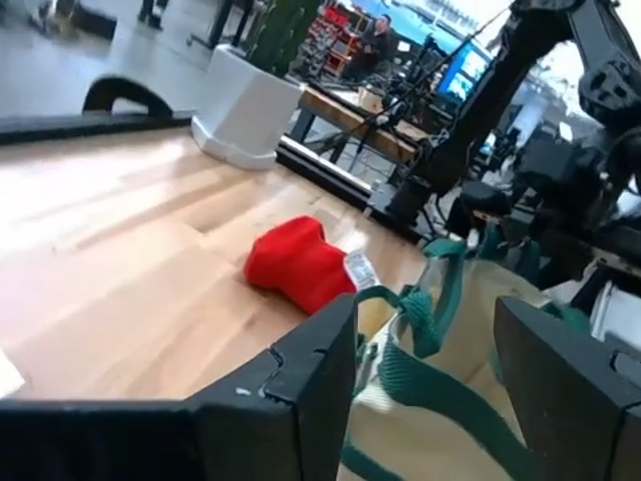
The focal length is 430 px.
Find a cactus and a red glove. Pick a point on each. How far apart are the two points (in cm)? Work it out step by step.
Cactus: at (286, 31), depth ≈ 59.7 cm
Red glove: at (295, 265), depth ≈ 39.8 cm
Gap in the image plane ≈ 31.9 cm
Depth gap = 59.7 − 39.8 = 19.9 cm
Straight-line distance = √(gap in the image plane² + depth gap²) = √(31.9² + 19.9²) = 37.6 cm
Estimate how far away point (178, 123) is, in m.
0.65
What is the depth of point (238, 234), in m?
0.48
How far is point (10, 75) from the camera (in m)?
2.38
